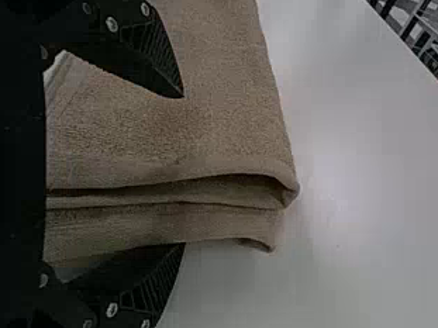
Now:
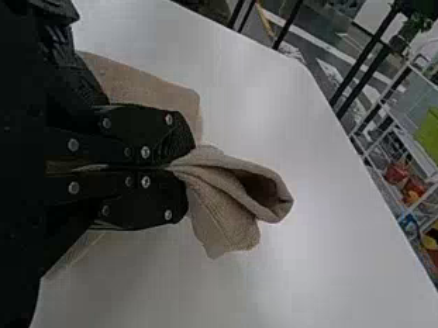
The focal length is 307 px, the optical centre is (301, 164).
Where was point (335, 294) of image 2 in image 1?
[425, 173]
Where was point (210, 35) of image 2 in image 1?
out of view
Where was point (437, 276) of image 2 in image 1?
out of view
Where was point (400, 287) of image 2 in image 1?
out of view
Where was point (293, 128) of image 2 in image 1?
[342, 28]
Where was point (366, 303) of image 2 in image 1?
out of view
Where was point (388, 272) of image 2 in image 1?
out of view
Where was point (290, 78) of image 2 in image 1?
out of view
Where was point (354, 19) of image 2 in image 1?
out of view
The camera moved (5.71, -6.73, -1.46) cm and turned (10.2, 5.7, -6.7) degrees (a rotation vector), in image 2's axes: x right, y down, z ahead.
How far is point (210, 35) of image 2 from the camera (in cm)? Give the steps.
In image 1: out of view, so can't triangulate
Depth by eye ~ 74.2 cm
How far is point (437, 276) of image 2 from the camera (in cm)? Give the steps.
In image 1: out of view, so can't triangulate
Depth by eye ~ 209.6 cm
